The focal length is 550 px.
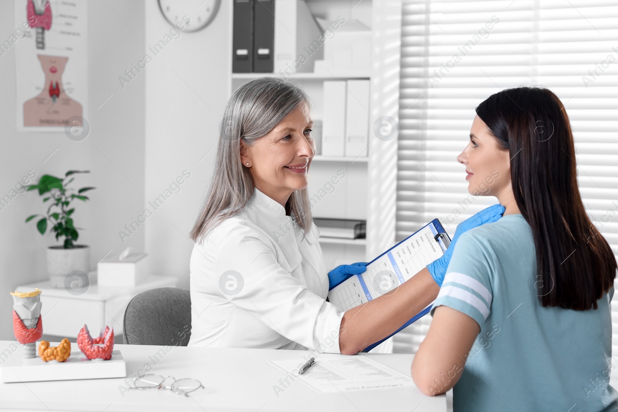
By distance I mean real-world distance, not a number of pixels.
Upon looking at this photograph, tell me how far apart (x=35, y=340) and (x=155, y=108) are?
2446 mm

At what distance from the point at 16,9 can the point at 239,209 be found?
1815 millimetres

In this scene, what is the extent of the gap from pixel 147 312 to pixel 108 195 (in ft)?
5.36

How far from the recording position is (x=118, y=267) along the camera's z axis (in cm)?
281

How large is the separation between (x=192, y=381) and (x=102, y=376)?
18 cm

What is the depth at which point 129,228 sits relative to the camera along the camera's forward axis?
3318 mm

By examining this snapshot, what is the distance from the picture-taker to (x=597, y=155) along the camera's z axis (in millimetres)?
2666

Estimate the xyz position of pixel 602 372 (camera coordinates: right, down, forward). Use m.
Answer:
(0.61, 0.35, 1.15)

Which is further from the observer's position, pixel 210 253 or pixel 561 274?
pixel 210 253

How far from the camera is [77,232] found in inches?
107

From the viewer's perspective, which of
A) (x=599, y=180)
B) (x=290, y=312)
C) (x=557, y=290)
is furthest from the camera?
(x=599, y=180)

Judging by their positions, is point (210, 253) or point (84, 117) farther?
point (84, 117)

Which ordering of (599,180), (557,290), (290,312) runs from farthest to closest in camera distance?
1. (599,180)
2. (290,312)
3. (557,290)

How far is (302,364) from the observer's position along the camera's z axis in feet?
3.90

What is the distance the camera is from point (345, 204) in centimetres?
312

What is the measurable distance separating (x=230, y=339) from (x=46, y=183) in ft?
5.42

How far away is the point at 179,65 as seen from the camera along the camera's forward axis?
331 centimetres

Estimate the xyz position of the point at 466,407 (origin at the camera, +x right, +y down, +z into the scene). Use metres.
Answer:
(0.33, 0.42, 1.16)

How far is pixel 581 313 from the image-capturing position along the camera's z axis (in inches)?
44.1

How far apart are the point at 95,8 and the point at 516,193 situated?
8.61 feet

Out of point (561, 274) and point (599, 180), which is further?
point (599, 180)

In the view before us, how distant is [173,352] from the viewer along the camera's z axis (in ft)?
4.16

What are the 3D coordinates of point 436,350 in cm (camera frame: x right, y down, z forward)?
(24, 27, 104)
